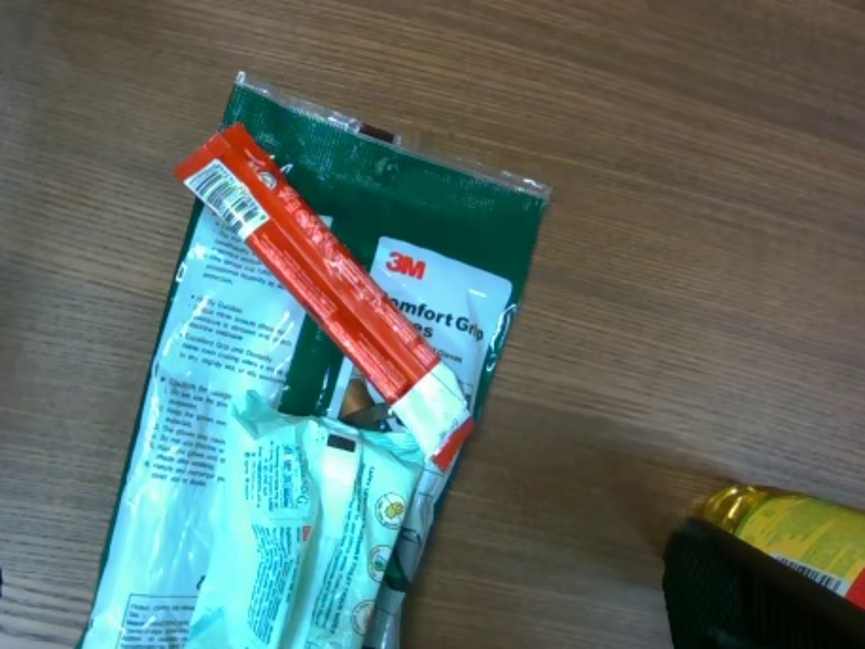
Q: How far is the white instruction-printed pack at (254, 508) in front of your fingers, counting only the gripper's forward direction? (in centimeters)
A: 9.4
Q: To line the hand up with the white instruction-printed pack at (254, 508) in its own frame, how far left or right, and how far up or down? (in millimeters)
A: left by 31 / down by 73
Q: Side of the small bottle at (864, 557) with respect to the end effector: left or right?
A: right
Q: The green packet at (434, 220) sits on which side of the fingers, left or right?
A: right
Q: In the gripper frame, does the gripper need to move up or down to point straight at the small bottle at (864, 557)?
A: down
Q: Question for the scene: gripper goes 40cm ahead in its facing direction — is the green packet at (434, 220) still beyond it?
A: no
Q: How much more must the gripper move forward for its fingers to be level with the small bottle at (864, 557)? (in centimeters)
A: 8.8
